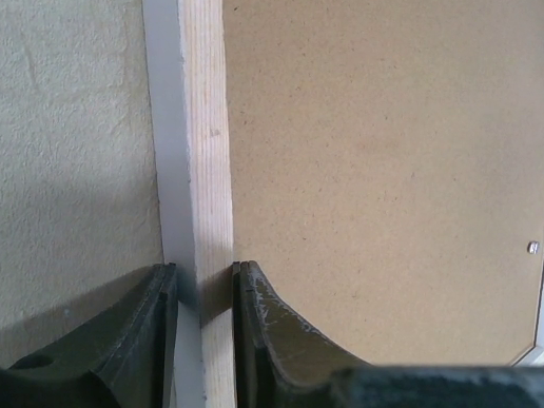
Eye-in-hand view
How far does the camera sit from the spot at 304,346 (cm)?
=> 8.2 centimetres
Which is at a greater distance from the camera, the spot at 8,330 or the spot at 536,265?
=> the spot at 536,265
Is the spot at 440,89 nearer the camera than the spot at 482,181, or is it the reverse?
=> the spot at 440,89
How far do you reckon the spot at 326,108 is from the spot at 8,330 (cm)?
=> 13.5 centimetres
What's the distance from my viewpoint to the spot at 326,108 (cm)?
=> 18.3 centimetres
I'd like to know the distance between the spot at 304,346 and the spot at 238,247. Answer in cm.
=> 8.6 centimetres
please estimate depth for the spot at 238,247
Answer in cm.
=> 16.5 centimetres
